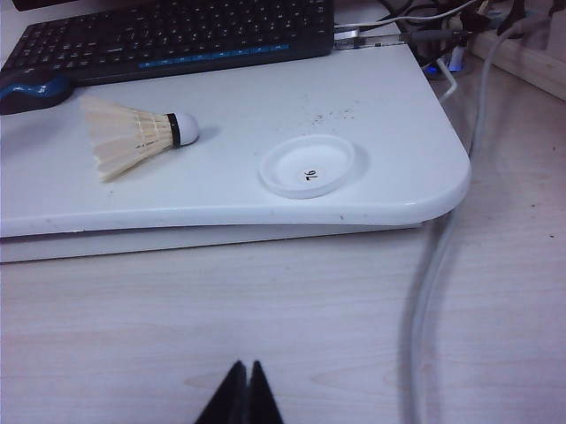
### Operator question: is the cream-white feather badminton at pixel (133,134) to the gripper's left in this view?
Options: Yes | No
Yes

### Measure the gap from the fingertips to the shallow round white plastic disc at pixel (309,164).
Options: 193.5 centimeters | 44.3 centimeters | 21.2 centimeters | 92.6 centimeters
21.2 centimeters

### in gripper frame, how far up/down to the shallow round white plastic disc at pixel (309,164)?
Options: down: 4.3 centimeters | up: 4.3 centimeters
down: 4.3 centimeters

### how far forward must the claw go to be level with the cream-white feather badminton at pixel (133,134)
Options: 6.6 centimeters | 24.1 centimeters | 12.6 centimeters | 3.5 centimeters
24.1 centimeters

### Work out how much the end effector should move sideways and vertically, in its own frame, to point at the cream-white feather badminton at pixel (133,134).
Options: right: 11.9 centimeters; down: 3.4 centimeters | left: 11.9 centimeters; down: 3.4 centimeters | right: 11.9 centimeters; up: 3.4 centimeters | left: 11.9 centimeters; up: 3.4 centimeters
left: 11.9 centimeters; down: 3.4 centimeters

